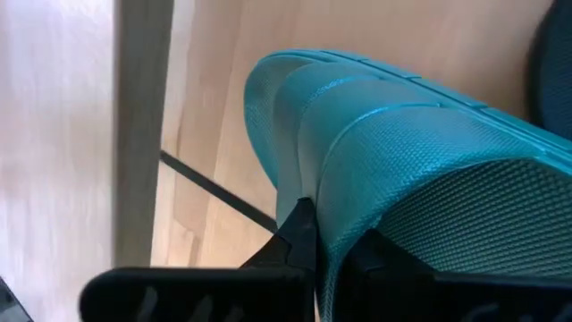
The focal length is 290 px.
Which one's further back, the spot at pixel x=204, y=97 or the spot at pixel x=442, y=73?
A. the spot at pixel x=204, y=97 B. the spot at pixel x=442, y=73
A.
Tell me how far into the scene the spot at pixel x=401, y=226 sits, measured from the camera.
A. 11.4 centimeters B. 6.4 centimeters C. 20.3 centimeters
A.
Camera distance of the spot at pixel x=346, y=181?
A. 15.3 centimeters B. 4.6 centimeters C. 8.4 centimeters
C.
